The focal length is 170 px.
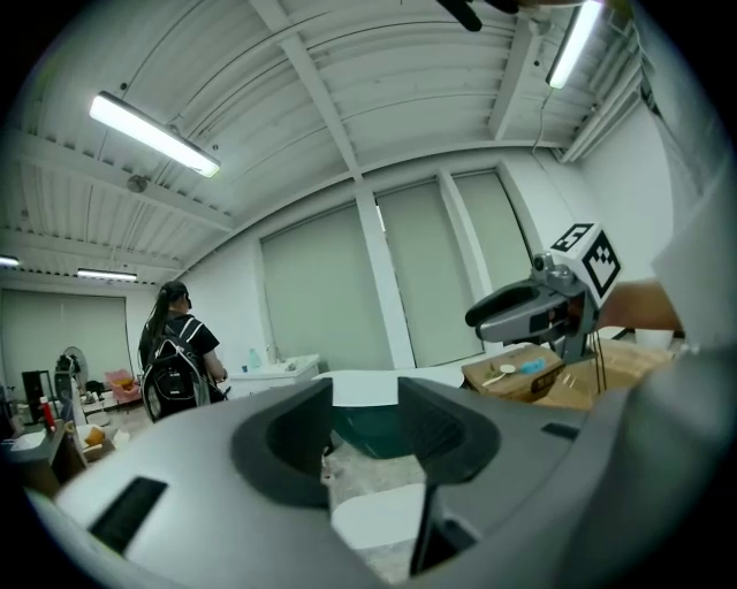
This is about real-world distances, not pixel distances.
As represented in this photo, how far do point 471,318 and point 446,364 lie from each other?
1.837 meters

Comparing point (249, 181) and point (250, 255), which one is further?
point (250, 255)

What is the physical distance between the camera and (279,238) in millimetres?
2327

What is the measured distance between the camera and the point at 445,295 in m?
1.810

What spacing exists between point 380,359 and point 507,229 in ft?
7.094

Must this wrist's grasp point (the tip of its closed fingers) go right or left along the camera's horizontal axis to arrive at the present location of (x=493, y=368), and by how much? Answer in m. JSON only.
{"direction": "right", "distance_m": 0.923}

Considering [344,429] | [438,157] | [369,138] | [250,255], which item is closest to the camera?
[344,429]

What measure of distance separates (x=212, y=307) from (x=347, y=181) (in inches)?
116.16

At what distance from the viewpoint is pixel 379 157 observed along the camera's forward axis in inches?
64.15

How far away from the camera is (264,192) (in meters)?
1.866

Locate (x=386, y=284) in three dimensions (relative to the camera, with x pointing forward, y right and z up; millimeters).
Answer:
(1802, 200, 103)

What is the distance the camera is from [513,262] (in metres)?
1.640

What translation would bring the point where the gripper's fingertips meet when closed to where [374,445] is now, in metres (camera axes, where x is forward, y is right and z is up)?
(0.945, 0.049, -1.082)

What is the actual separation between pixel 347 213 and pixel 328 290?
102.9 centimetres

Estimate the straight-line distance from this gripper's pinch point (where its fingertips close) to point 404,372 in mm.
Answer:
1743

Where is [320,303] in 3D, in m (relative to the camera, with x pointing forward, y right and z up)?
(2.104, -0.575, -0.107)

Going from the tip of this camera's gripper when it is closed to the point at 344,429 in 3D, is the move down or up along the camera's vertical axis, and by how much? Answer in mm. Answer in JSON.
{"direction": "down", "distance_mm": 952}

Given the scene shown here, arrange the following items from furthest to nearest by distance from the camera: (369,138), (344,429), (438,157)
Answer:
1. (438,157)
2. (369,138)
3. (344,429)

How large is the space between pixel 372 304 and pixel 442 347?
92.6 centimetres

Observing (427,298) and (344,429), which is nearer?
(344,429)

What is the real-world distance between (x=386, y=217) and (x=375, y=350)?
5.183 feet

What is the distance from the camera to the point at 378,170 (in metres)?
1.862

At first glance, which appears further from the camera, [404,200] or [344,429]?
[404,200]

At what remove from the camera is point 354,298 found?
201.8 cm

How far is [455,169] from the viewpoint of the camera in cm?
174.6

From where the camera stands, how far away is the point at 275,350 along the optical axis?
1.960m

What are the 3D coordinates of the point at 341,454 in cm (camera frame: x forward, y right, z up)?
(117.6, -22.2, -139.4)
